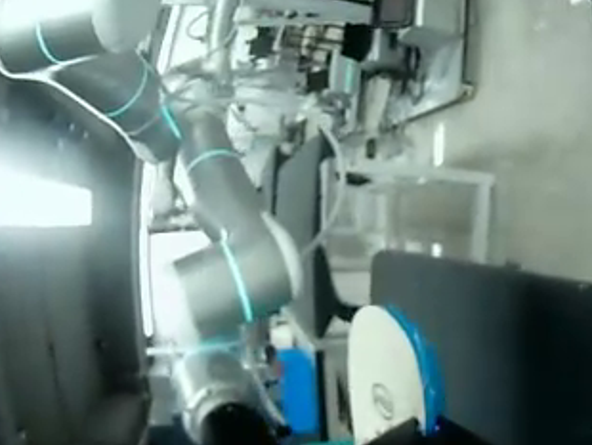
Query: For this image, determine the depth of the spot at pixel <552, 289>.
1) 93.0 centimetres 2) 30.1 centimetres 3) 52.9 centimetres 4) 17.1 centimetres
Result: 2) 30.1 centimetres
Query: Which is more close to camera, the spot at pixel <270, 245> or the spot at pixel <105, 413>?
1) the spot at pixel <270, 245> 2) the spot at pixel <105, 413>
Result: 1) the spot at pixel <270, 245>
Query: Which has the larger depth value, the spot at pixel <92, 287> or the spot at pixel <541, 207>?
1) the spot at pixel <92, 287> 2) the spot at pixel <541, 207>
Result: 1) the spot at pixel <92, 287>
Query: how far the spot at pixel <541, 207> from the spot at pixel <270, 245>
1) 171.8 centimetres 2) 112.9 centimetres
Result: 2) 112.9 centimetres
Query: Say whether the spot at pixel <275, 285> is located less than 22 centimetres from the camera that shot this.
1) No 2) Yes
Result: 1) No
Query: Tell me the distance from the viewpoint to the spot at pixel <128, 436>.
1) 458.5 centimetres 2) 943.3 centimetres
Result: 1) 458.5 centimetres
